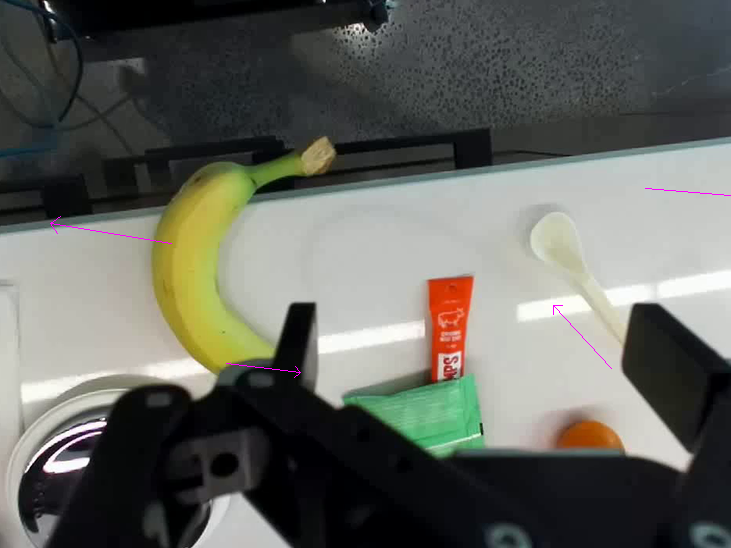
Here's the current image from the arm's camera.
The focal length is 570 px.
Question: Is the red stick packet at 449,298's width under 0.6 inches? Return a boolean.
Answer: False

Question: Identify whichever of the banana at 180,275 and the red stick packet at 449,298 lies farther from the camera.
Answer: The red stick packet.

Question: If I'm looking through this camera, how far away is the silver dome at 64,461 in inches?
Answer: 15.2 inches.

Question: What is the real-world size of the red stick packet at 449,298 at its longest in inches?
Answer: 3.0 inches.

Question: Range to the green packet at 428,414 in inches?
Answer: 16.8 inches.

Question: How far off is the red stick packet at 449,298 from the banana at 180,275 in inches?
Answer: 7.6 inches.

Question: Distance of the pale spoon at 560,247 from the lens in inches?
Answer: 17.1 inches.

